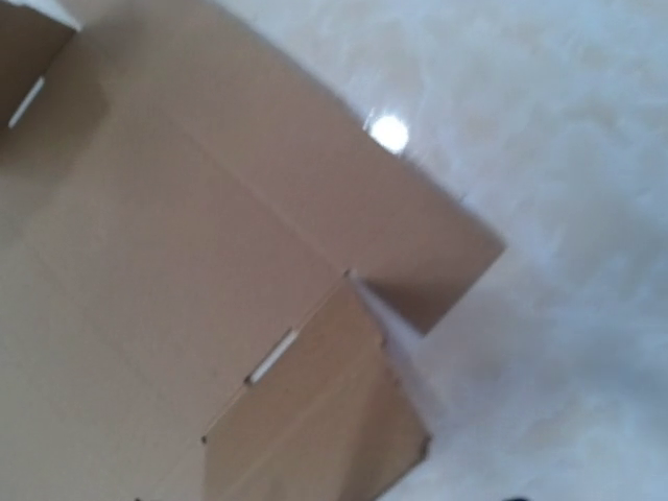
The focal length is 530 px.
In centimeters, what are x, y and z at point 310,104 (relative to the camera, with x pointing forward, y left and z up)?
(21.0, 0.7, 5.9)

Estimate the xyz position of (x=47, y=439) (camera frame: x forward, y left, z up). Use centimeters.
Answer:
(23.5, 13.8, -9.3)

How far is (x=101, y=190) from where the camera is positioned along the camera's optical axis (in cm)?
23.0

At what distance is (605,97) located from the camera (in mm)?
187

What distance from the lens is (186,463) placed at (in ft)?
0.72

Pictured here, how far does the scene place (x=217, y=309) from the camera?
217mm

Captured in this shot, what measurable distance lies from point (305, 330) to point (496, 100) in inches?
4.54

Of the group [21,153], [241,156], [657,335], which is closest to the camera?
[657,335]

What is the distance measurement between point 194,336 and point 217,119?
0.301 feet

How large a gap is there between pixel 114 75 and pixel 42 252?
0.296 feet

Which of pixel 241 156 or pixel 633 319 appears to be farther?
pixel 241 156

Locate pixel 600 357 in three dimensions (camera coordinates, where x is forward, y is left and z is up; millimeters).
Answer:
(185, -102, -40)

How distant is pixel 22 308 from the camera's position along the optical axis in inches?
9.39

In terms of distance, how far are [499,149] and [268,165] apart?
0.299 ft

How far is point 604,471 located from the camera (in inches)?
7.22

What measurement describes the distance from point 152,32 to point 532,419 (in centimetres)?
23.0

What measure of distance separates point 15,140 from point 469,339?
233 millimetres

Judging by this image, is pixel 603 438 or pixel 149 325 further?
pixel 149 325

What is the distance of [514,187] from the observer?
0.19 m

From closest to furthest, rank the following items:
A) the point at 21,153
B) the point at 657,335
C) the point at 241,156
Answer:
the point at 657,335, the point at 241,156, the point at 21,153

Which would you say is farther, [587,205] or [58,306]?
[58,306]

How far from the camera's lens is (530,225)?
19.2 centimetres

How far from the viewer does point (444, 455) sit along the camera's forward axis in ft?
0.65
